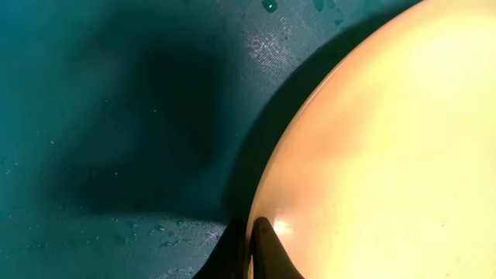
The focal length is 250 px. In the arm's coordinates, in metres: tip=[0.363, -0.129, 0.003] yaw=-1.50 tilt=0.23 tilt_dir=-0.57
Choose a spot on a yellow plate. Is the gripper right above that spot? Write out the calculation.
Yellow plate: pixel (376, 194)
Spot straight below the gripper: (244, 219)
Gap right in the picture ≈ 0.055 m
Gap up in the picture ≈ 0.008 m
Picture right, in the arm's axes = (cos(yaw), sin(yaw)) = (cos(-1.50), sin(-1.50)) = (0.071, -0.997)
Picture up, in the arm's axes = (-sin(yaw), cos(yaw)) = (0.997, 0.071)
Move = gap right × picture right + gap up × picture up = 0.055 × (0.071, -0.997) + 0.008 × (0.997, 0.071) = (0.012, -0.054) m
Target = tip + move = (0.363, -0.129) + (0.012, -0.054) = (0.375, -0.183) m
Distance to move = √(0.012² + (-0.054)²) = 0.055 m
Lined up (within 0.02 m)? 0.055 ≥ 0.02, so no
